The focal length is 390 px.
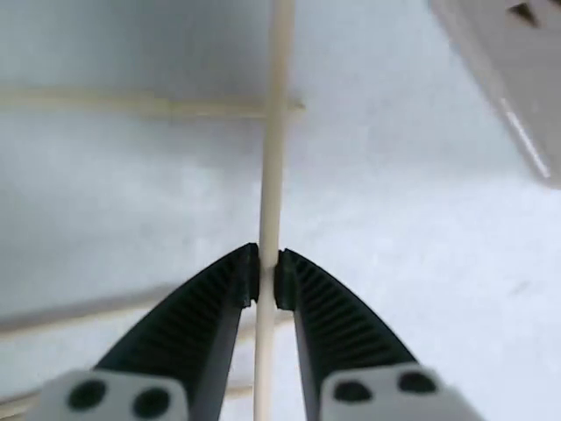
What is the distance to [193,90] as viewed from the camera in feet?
0.484

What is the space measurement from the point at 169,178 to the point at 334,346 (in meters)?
0.096

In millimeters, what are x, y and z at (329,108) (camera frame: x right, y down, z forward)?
(15, -40, 154)

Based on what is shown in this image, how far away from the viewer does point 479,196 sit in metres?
0.171

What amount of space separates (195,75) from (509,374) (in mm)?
201

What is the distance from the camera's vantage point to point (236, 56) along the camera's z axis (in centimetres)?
14.6

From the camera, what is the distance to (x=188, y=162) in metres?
0.154

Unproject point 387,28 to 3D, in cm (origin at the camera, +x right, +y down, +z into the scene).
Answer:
(3.6, -6.8, 14.8)

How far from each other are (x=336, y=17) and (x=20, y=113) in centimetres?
12.0

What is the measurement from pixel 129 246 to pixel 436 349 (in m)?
0.147

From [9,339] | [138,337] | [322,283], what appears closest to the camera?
[138,337]

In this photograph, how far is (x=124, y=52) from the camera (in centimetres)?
14.2

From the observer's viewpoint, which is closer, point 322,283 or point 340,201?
point 322,283

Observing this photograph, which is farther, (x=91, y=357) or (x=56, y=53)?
(x=91, y=357)

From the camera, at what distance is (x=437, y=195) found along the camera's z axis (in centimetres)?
16.8

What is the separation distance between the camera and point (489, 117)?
0.161 metres

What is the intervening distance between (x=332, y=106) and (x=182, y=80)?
0.057 metres

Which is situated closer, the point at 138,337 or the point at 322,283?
the point at 138,337

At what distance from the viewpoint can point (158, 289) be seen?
0.166 metres

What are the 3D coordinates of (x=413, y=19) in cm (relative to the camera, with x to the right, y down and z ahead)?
(4.6, -7.1, 14.8)

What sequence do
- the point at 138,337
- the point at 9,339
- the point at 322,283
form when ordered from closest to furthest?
the point at 138,337 → the point at 322,283 → the point at 9,339

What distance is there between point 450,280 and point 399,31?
0.108 meters

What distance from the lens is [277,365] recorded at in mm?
181
